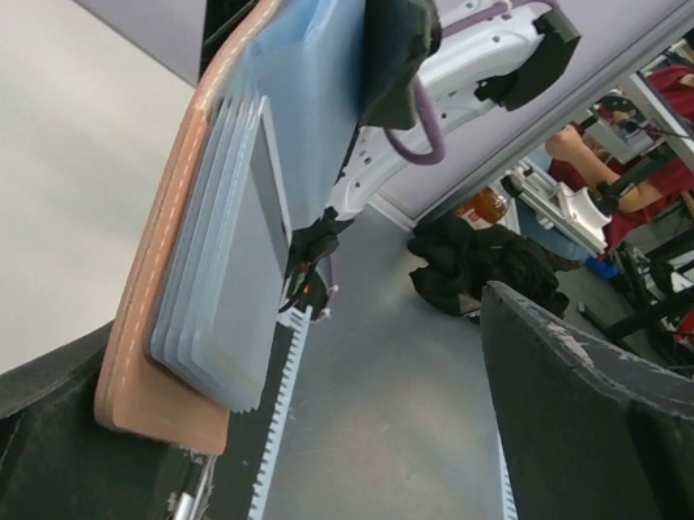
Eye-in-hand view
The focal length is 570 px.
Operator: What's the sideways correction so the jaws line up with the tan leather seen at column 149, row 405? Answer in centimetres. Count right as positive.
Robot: -3.1
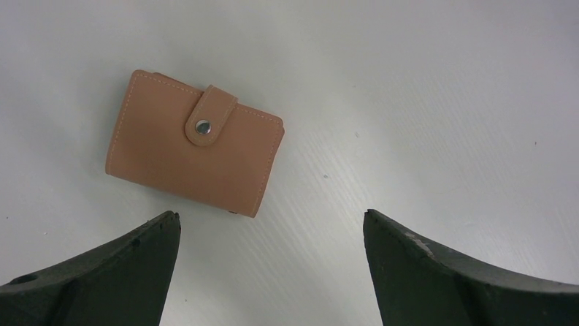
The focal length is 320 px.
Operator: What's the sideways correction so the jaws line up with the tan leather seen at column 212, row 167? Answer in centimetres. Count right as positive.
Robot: -4.0
